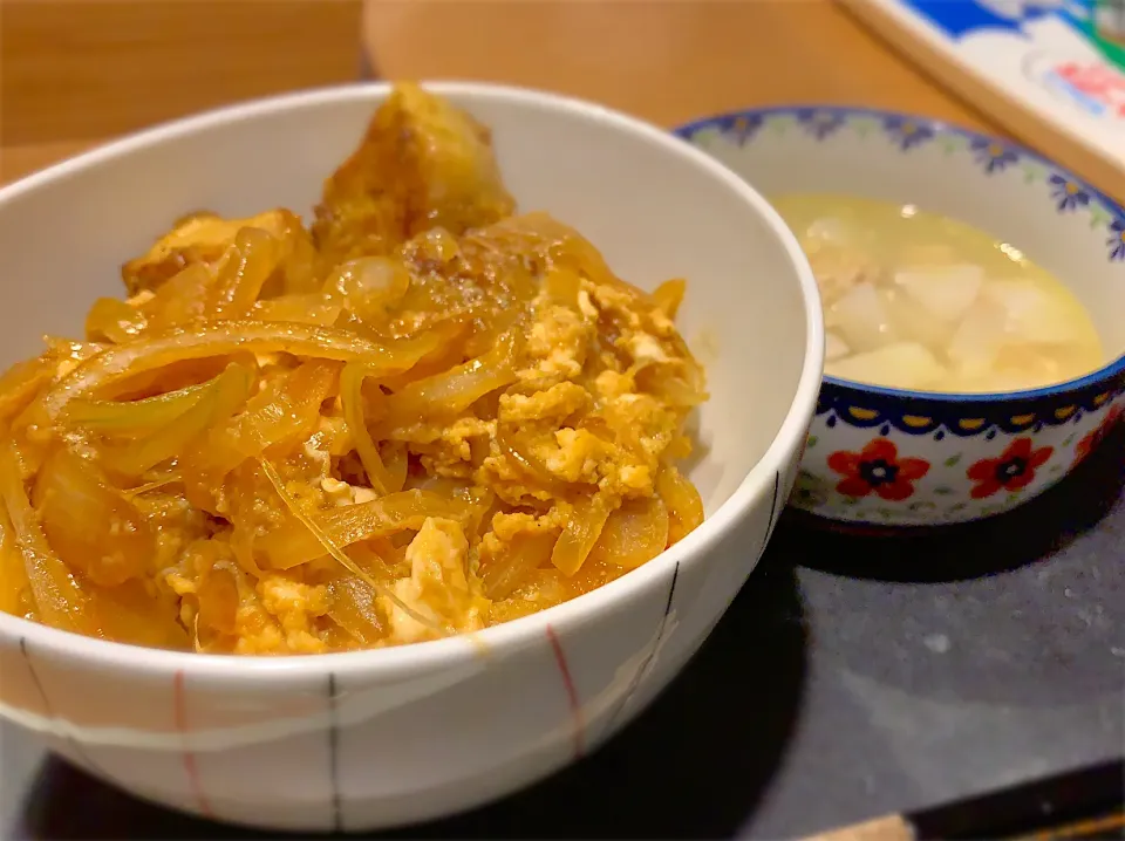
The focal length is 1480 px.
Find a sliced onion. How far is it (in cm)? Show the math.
Pixel: (225, 346)
Edge pixels: (53, 388), (436, 339)
Apparent size = sqrt((436 - 53)^2 + (388 - 339)^2) = 386 px
Actual size: about 6.5 cm
Distance from the camera = focal length * actual size / apparent size = 1480 * 6.5 / 386 = 24.9 cm
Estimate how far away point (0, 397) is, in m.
0.25
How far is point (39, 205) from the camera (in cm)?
27.9
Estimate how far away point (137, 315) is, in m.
0.27
